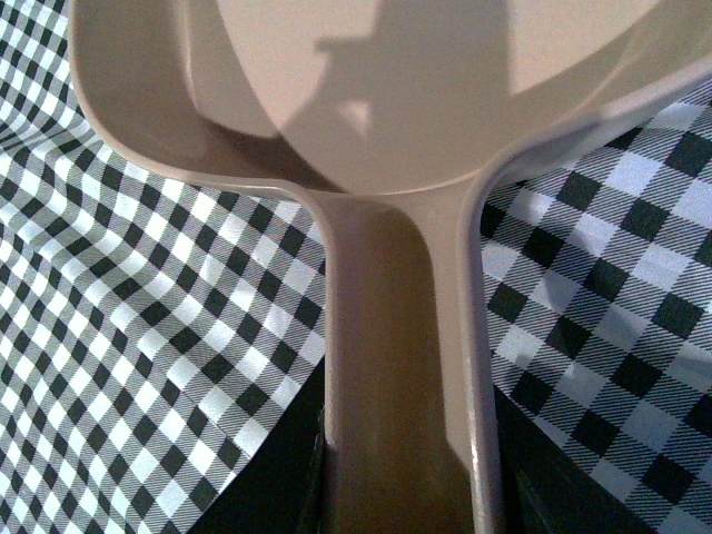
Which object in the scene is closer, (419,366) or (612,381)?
(419,366)

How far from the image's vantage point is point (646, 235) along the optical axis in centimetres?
12.8

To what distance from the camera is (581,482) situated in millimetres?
66

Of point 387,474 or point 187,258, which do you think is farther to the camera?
point 187,258

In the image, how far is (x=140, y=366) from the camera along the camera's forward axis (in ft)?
0.664

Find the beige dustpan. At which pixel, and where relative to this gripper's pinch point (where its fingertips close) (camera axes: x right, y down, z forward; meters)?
(445, 100), offset (0.023, -0.082, 0.055)

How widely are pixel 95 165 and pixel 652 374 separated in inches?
10.05

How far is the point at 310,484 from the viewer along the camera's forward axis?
2.60 inches

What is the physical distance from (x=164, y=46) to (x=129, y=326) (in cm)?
12.5

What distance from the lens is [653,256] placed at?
12.7 centimetres

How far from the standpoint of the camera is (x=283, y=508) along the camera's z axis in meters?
0.061

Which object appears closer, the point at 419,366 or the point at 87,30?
the point at 419,366

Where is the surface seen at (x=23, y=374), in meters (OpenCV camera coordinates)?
(-0.182, 0.056, 0.242)

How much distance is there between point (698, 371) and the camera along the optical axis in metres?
0.121

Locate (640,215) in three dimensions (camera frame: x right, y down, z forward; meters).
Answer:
(0.084, -0.017, 0.129)

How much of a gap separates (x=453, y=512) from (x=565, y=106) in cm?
12.6

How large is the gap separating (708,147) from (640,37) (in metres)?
0.040

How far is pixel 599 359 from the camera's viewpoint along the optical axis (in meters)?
0.130
